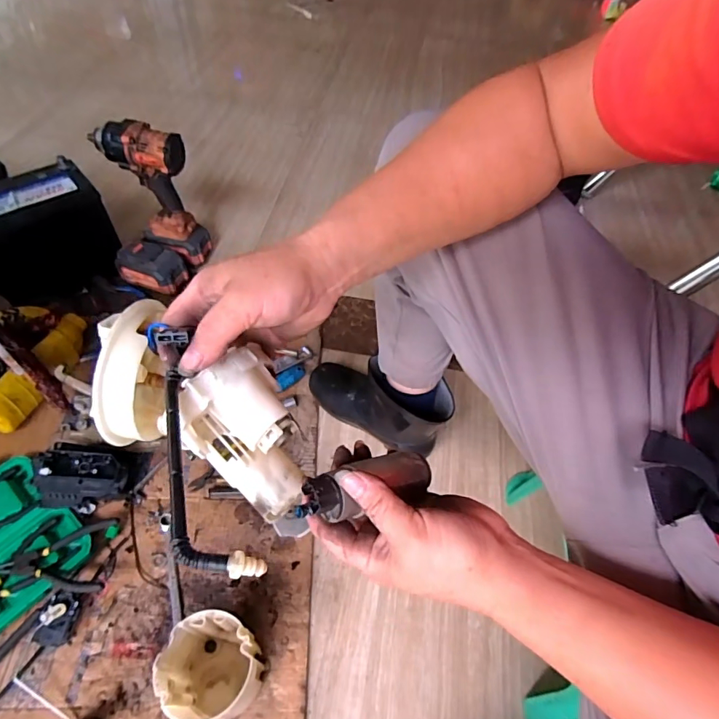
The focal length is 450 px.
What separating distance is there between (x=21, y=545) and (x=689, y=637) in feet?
2.49

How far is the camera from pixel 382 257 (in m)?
0.33

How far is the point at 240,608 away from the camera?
60.0cm

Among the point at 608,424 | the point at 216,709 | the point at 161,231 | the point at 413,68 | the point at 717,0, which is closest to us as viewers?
the point at 717,0

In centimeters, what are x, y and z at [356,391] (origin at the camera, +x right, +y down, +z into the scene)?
(-0.6, 5.4, 76.2)

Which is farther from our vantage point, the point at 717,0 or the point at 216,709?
the point at 216,709

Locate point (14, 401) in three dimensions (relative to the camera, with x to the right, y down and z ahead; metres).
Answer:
(-0.543, 0.065, 0.697)

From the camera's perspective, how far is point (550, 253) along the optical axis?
400 millimetres

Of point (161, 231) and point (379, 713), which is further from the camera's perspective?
point (161, 231)

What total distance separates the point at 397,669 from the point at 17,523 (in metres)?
0.57

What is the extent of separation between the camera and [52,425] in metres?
0.74

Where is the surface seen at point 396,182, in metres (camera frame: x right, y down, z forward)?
(0.026, -0.127, 0.326)

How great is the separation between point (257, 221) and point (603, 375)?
0.97 meters

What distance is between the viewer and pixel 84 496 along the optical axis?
64.0 cm

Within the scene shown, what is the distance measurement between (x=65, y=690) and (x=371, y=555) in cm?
52.8

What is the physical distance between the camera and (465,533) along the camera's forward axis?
0.27 m

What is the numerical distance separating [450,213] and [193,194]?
1.01 metres

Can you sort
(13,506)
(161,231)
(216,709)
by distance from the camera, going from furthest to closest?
(161,231)
(13,506)
(216,709)

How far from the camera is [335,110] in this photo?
5.101 feet

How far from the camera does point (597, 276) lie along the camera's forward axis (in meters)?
0.40

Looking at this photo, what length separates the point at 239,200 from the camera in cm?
117.5

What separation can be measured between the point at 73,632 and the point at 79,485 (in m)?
0.19

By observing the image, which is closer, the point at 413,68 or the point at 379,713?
the point at 379,713
